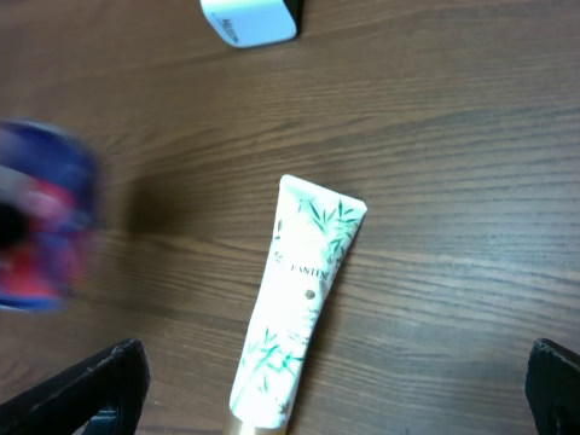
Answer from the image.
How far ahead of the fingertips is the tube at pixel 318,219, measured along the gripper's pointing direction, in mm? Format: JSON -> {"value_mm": 203}
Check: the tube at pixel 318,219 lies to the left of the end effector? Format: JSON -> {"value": true}
